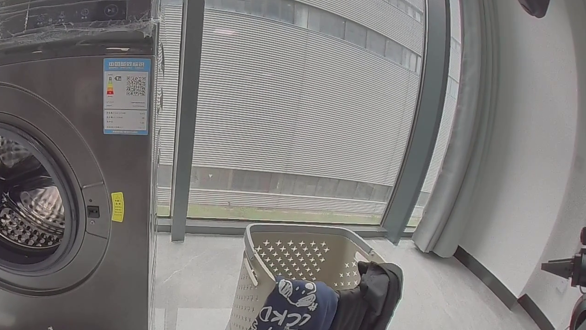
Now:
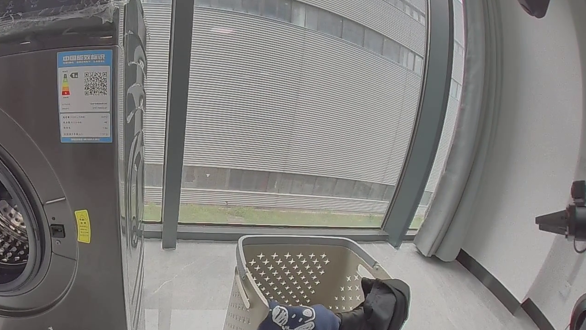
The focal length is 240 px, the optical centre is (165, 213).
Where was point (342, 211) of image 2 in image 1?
[342, 208]
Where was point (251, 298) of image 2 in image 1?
[259, 275]
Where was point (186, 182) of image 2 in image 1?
[192, 182]
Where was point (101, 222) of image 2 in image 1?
[133, 204]
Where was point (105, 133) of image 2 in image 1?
[142, 127]
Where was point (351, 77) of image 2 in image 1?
[351, 80]
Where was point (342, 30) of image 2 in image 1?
[342, 36]
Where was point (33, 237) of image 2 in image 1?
[70, 217]
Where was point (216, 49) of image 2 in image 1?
[221, 50]
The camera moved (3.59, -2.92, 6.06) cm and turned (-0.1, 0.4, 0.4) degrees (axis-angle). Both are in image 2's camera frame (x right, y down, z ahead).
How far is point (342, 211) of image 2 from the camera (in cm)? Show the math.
Same point in image 1: (342, 208)
Lens distortion: too large to triangulate
Depth ≈ 124.6 cm
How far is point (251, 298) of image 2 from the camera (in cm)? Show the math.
Same point in image 1: (259, 275)
Lens distortion: small
With the camera's turn undone = (259, 275) rotated by (0.1, -0.4, -0.4) degrees = (257, 274)
Shift in y = 274 - 298 = -24 px
Pixels from centre = 274 - 213 = 61 px
Depth = (focal length · move down - pixels from centre · move ahead) / shift = (240 · (-2.92) - 61 · 6.06) / (-24) = (-700.8 - 369.66) / (-24) = -1070.46 / (-24) = 44.6 cm
